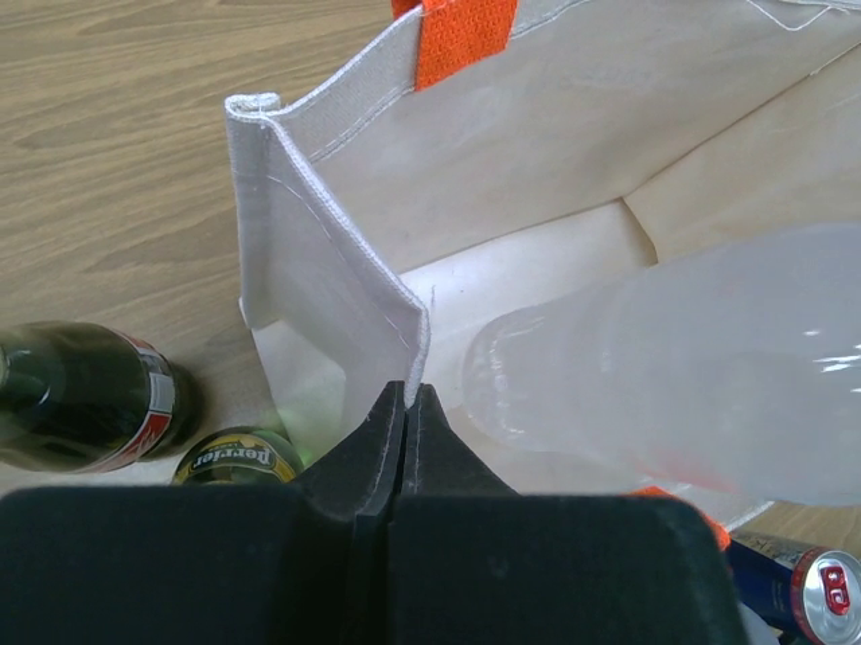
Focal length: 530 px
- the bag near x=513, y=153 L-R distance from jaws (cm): right 5
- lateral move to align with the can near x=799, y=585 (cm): right 21
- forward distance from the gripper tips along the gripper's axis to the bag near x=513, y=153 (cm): 17
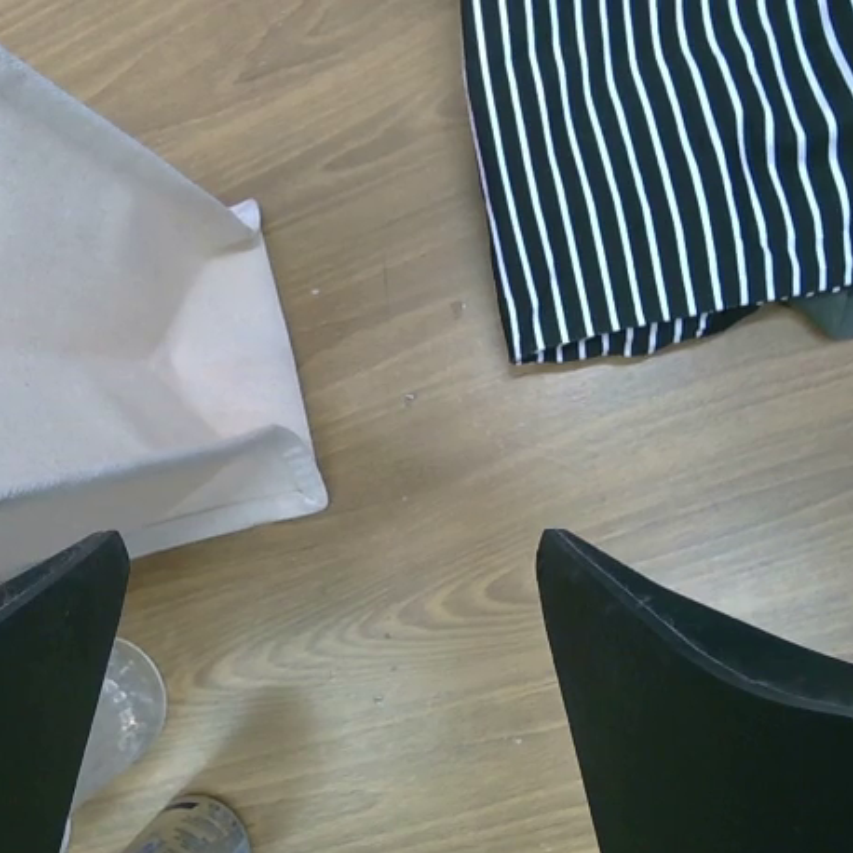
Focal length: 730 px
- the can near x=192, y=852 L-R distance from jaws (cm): left 7
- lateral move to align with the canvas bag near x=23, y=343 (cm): left 9
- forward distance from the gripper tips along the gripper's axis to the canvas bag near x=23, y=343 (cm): 8
